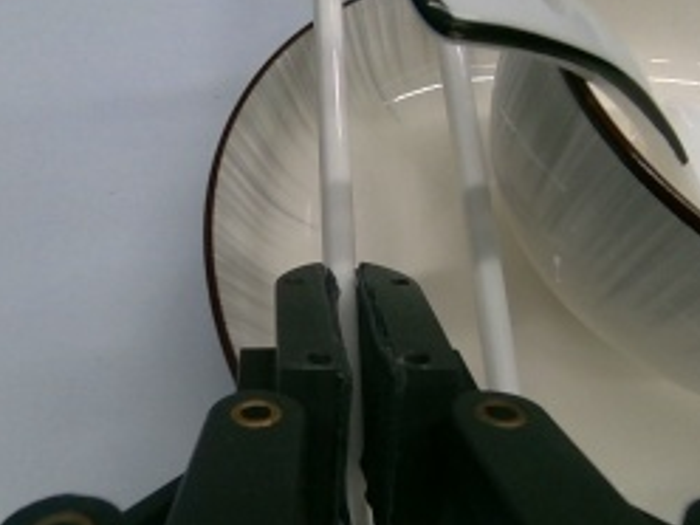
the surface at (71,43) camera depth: 183 millimeters
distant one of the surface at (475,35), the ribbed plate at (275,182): the ribbed plate at (275,182)
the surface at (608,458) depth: 137 millimeters
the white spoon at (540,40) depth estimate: 83 millimeters
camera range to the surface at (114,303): 143 millimeters
